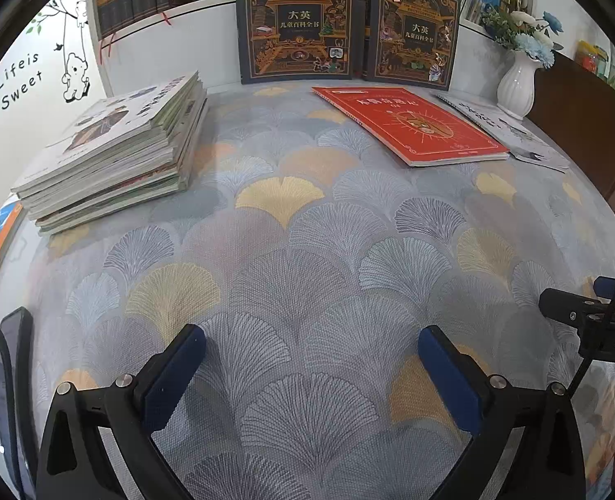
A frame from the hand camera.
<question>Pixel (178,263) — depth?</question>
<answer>13.2 cm</answer>
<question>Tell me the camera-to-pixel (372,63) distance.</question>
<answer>35.1 cm</answer>
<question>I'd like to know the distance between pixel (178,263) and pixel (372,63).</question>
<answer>44.8 cm</answer>
